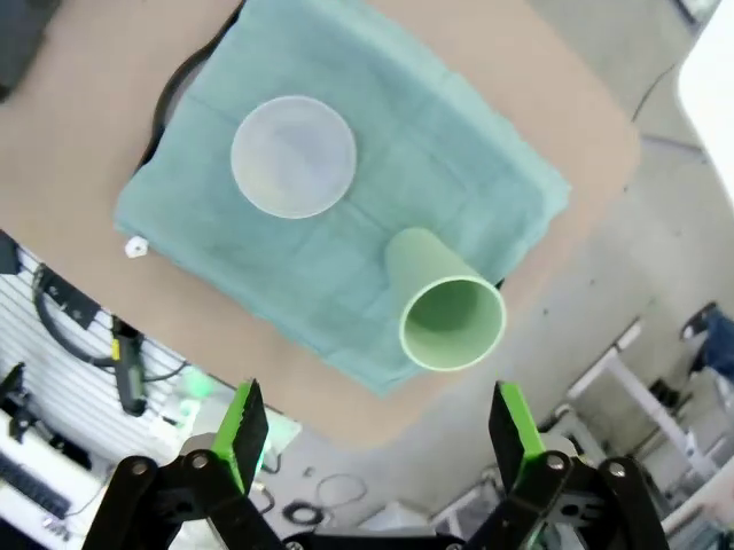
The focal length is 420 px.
(1) Find the depth of the point at x=687, y=419. Use feet. Roughly is fine. Tell me briefly.
Solution: Approximately 7 feet.
(2) Find the depth of the point at x=677, y=490. Use feet. Roughly is fine. Tell me briefly.
Solution: Approximately 8 feet.
(3) Find the depth of the point at x=670, y=371. Use feet. Roughly is fine. Tell me briefly.
Solution: Approximately 6 feet.
(4) Find the depth of the point at x=653, y=111. Use feet. Roughly is fine. Tell me briefly.
Solution: Approximately 4 feet.
